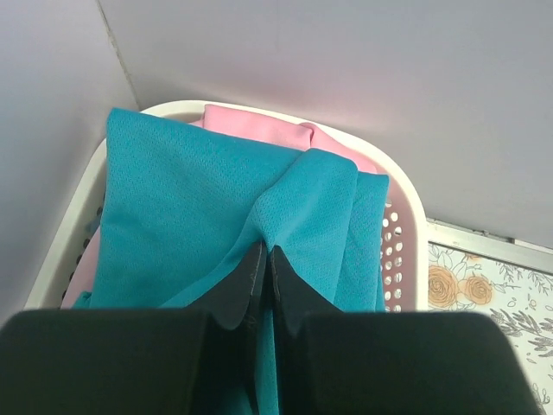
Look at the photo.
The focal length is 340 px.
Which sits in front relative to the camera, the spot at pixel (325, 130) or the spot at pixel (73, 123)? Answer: The spot at pixel (73, 123)
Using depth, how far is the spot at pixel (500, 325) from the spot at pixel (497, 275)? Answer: Around 1.9 inches
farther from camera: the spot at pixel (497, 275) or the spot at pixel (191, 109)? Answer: The spot at pixel (497, 275)
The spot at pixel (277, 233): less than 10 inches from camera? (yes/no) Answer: Yes
